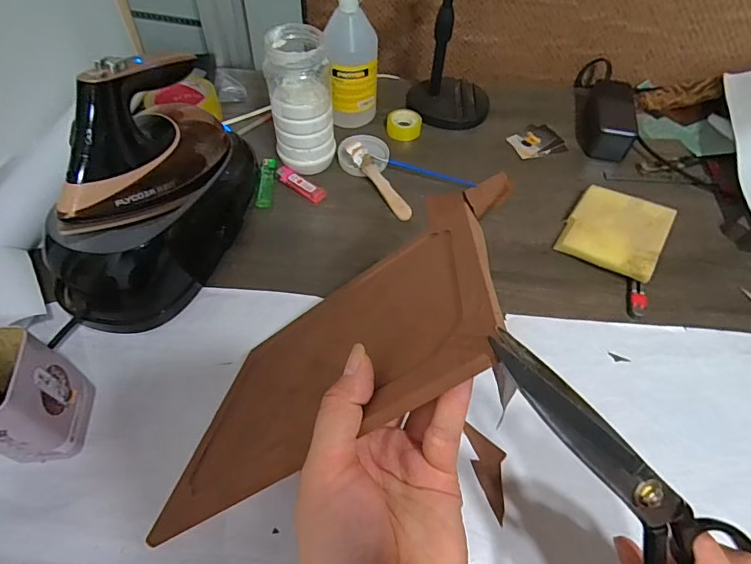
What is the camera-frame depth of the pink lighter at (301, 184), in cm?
61.4
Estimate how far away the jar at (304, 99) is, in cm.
58.1
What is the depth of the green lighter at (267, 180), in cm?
61.2
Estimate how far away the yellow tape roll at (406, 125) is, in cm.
68.9
